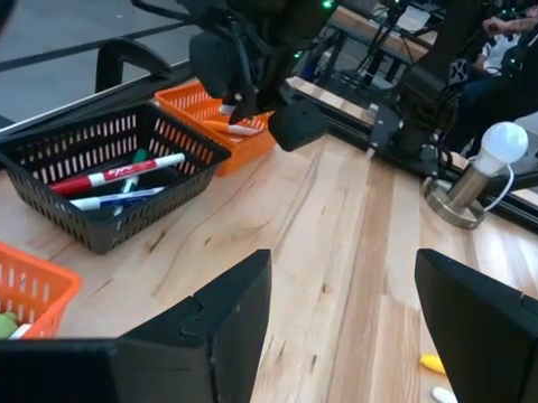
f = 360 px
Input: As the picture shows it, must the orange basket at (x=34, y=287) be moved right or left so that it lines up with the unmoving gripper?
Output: right
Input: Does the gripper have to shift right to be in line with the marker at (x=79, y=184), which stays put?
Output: no
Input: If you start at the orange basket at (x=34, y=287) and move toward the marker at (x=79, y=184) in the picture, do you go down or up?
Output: up
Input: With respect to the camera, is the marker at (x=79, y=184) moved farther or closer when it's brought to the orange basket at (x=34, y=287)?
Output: closer
